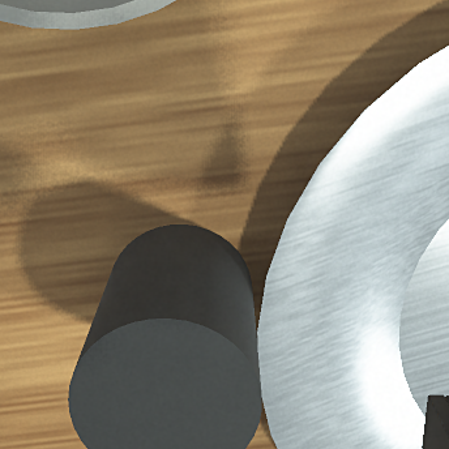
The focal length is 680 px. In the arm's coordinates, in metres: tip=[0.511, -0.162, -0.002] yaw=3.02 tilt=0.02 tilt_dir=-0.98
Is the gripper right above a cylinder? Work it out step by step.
Cylinder: pixel (170, 359)
Where the gripper would land: (162, 333)
Gap right in the picture ≈ 0.002 m
Gap up in the picture ≈ -0.006 m
Picture right, in the arm's axes = (cos(yaw), sin(yaw)) = (cos(3.02), sin(3.02)) = (-0.993, 0.121)
Picture up, in the arm's axes = (-sin(yaw), cos(yaw)) = (-0.121, -0.993)
Move = gap right * picture right + gap up * picture up = 0.002 * (-0.993, 0.121) + (-0.006) * (-0.121, -0.993) = (-0.001, 0.006) m
Goal = tip + move = (0.511, -0.162) + (-0.001, 0.006) = (0.510, -0.156) m
Length of the move = sqrt((-0.001)^2 + 0.006^2) = 0.006 m
Lined up (within 0.02 m)? 0.006 < 0.02, so yes
